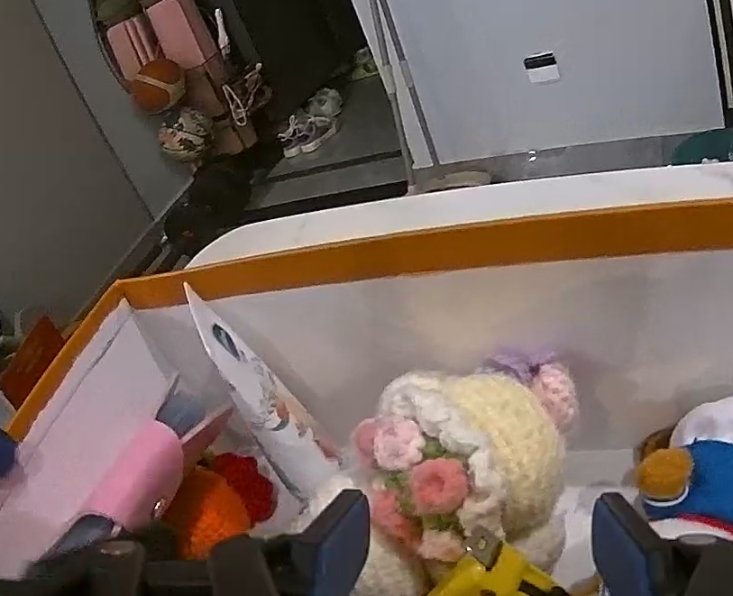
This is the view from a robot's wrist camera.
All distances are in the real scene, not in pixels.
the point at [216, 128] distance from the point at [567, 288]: 267.5 cm
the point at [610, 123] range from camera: 175.2 cm
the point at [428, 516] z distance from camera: 19.4 cm
